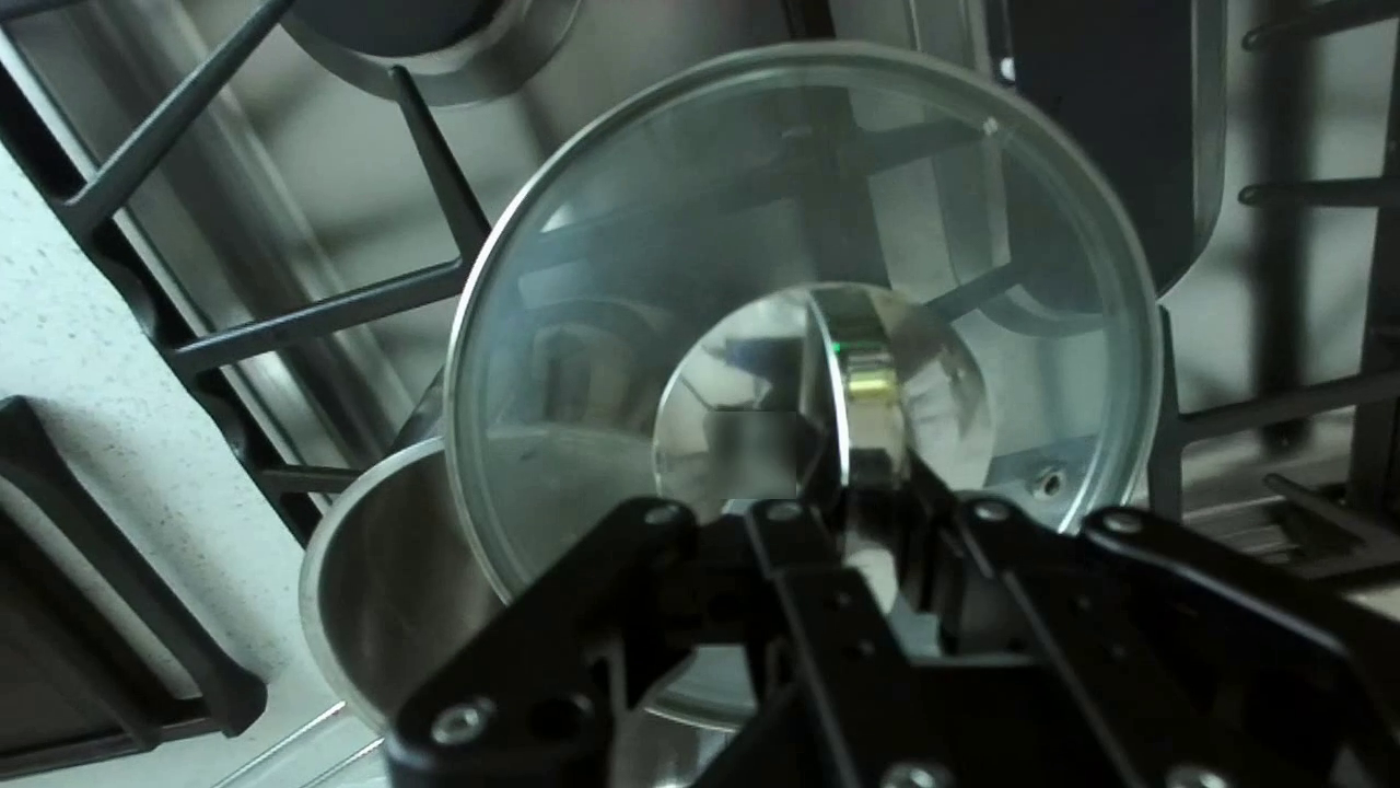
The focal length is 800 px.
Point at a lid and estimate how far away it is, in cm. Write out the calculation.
Location: (824, 162)
Endpoints: (451, 345), (1143, 260)
Apparent size = sqrt((1143 - 451)^2 + (345 - 260)^2) = 697 px
Actual size ≈ 16.3 cm
Distance = focal length * actual size / apparent size = 800 * 16.3 / 697 = 18.7 cm
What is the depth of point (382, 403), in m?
0.392
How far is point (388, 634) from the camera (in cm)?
27.6
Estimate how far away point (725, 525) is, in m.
0.132
